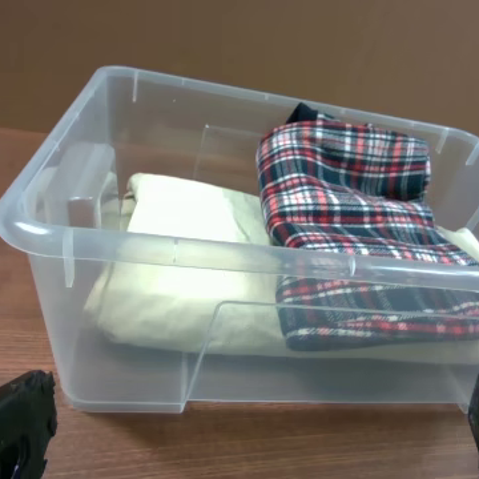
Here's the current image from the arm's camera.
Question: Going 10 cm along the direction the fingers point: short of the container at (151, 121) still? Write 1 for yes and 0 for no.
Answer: 1

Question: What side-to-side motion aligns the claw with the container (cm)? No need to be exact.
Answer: Left by 11 cm

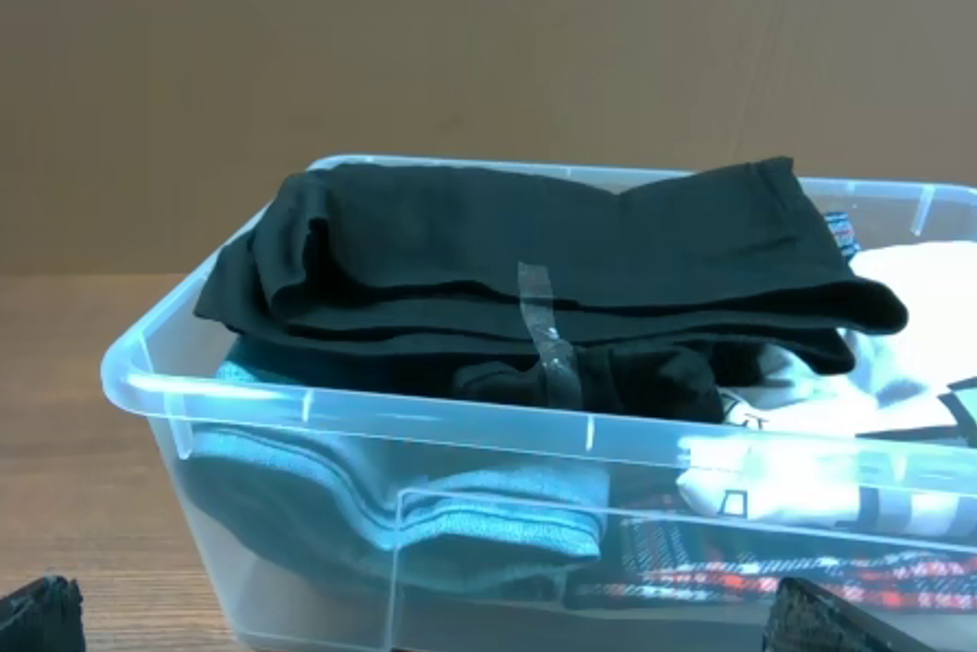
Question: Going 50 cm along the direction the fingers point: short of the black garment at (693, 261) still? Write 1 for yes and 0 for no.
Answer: 0

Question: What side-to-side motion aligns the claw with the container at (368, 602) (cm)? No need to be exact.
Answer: Left by 2 cm

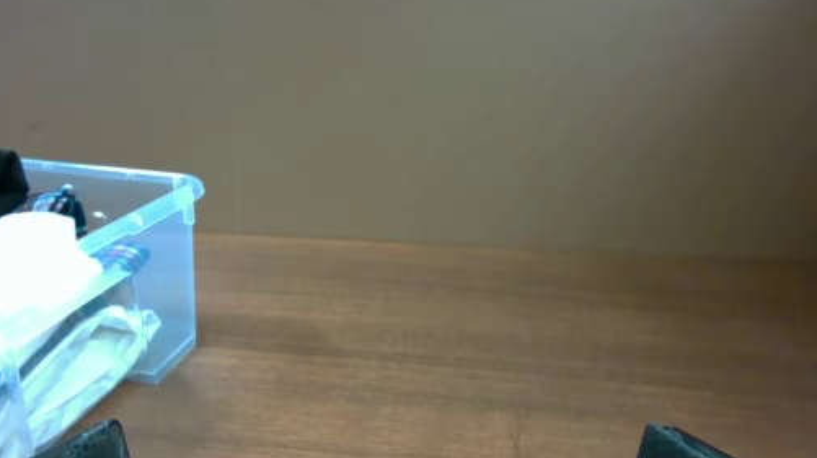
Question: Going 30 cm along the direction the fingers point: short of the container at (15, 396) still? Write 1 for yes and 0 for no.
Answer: 0

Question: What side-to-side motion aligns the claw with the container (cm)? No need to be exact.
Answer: Left by 21 cm

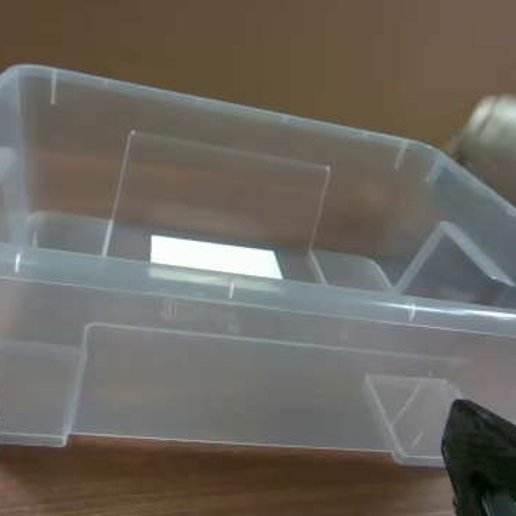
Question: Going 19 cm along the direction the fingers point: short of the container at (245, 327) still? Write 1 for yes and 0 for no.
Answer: 0

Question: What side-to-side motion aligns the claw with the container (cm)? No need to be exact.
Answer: Right by 1 cm

